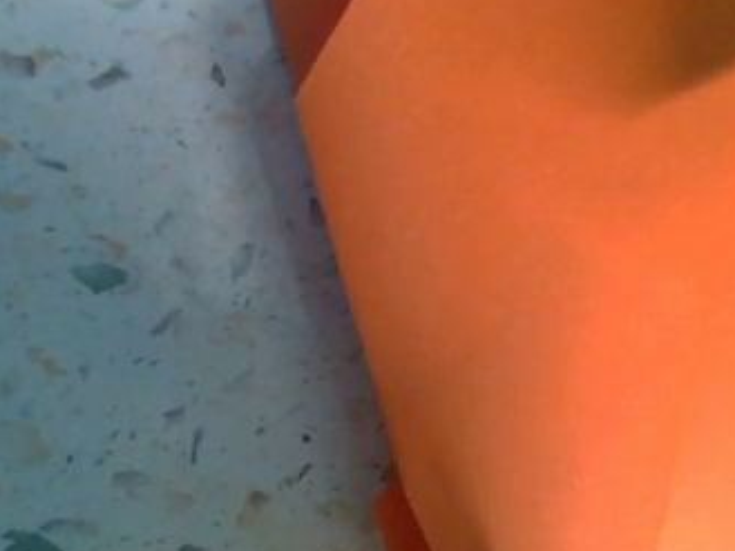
point column 564, row 25 / point column 86, row 177 distance (meters):
0.048
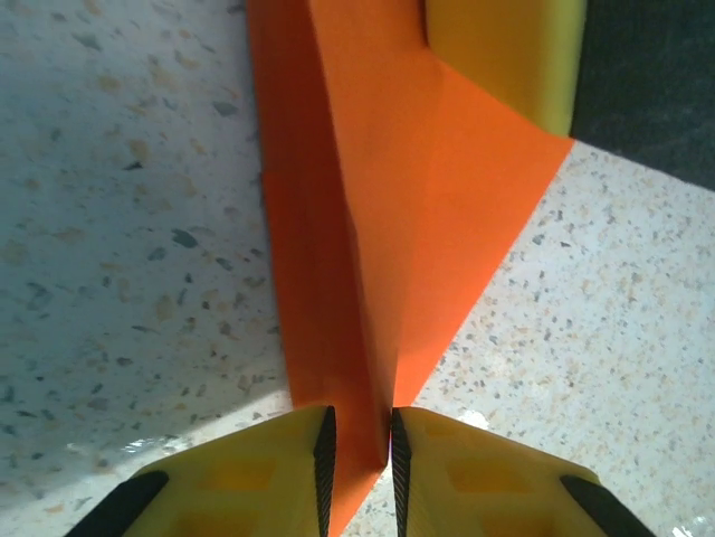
point column 285, row 225 / point column 320, row 107 distance (meters):
0.025
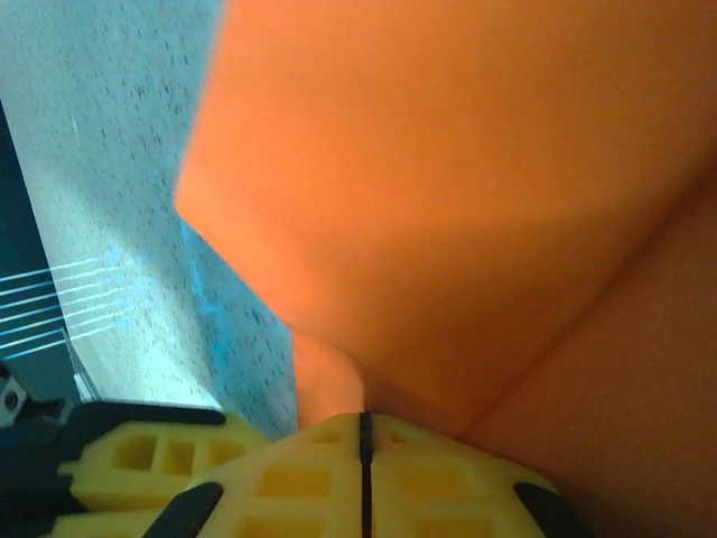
point column 373, row 67 / point column 248, row 443 distance (meters):
0.101
